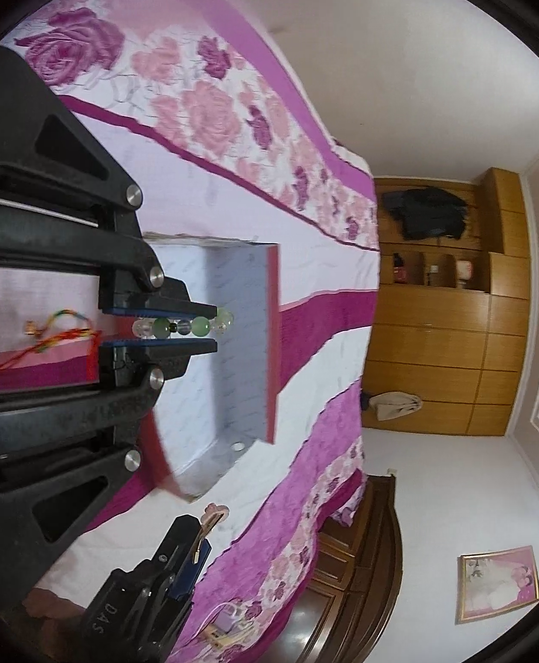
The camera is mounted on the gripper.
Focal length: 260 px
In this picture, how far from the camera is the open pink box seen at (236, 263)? 0.317 m
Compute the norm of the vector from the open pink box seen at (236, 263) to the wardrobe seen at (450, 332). 2.635 m
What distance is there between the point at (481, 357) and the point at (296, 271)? 2.631 m
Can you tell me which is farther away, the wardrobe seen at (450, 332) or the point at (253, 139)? the wardrobe seen at (450, 332)
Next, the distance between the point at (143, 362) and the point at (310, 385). 0.726 m
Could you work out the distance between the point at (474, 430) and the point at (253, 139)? 3.292 m
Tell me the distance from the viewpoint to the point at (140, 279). 0.070 m
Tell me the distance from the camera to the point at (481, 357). 2.053 m
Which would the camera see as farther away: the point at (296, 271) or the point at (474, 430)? the point at (474, 430)
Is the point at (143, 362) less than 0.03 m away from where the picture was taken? no
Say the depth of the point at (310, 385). 0.765 m
